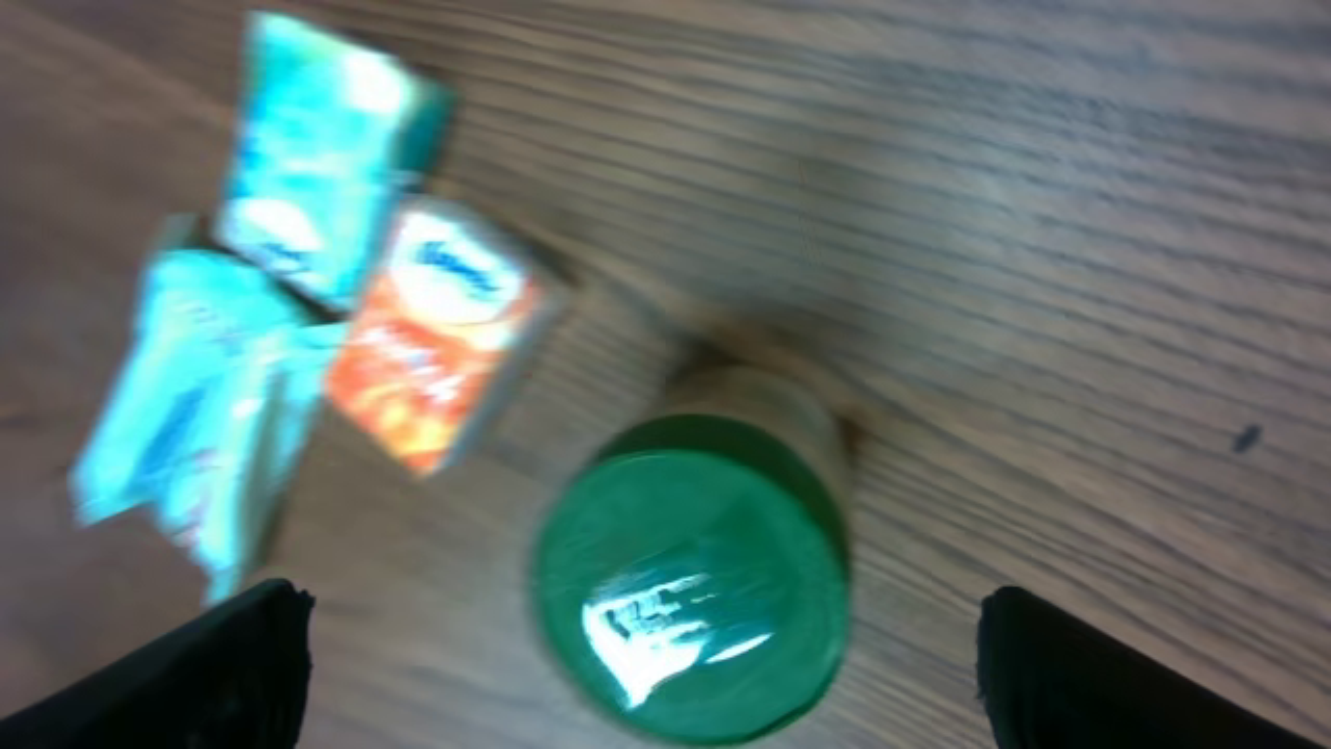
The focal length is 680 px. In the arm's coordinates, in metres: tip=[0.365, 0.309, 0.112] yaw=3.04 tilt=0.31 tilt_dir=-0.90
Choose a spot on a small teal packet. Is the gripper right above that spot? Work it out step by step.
Small teal packet: pixel (344, 115)
Where the gripper would land: (697, 526)
Error right in the picture ≈ -0.113 m
Error up in the picture ≈ 0.086 m
Picture right, in the arm's axes = (cos(yaw), sin(yaw)) = (cos(3.04), sin(3.04)) = (-0.995, 0.101)
Picture up, in the arm's axes = (-sin(yaw), cos(yaw)) = (-0.101, -0.995)
Move = error right × picture right + error up × picture up = -0.113 × (-0.995, 0.101) + 0.086 × (-0.101, -0.995) = (0.104, -0.097) m
New position = tip + move = (0.365, 0.309) + (0.104, -0.097) = (0.469, 0.212) m
Length of the move = √(0.104² + (-0.097)²) = 0.142 m
Lined up (within 0.02 m)? 0.142 ≥ 0.02, so no
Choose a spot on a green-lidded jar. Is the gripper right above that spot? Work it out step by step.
Green-lidded jar: pixel (691, 550)
Where the gripper would land: (697, 526)
Error right in the picture ≈ -0.001 m
Error up in the picture ≈ -0.004 m
Picture right, in the arm's axes = (cos(yaw), sin(yaw)) = (cos(3.04), sin(3.04)) = (-0.995, 0.101)
Picture up, in the arm's axes = (-sin(yaw), cos(yaw)) = (-0.101, -0.995)
Move = error right × picture right + error up × picture up = -0.001 × (-0.995, 0.101) + (-0.004) × (-0.101, -0.995) = (0.001, 0.004) m
New position = tip + move = (0.365, 0.309) + (0.001, 0.004) = (0.366, 0.313) m
Length of the move = √(0.001² + 0.004²) = 0.004 m
Lined up (within 0.02 m)? 0.004 < 0.02, so yes
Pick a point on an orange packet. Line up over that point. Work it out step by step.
Orange packet: pixel (460, 302)
Where the gripper would land: (697, 526)
Error right in the picture ≈ -0.079 m
Error up in the picture ≈ 0.034 m
Picture right, in the arm's axes = (cos(yaw), sin(yaw)) = (cos(3.04), sin(3.04)) = (-0.995, 0.101)
Picture up, in the arm's axes = (-sin(yaw), cos(yaw)) = (-0.101, -0.995)
Move = error right × picture right + error up × picture up = -0.079 × (-0.995, 0.101) + 0.034 × (-0.101, -0.995) = (0.075, -0.042) m
New position = tip + move = (0.365, 0.309) + (0.075, -0.042) = (0.440, 0.267) m
Length of the move = √(0.075² + (-0.042)²) = 0.086 m
Lined up already (within 0.02 m)? 0.086 ≥ 0.02, so no
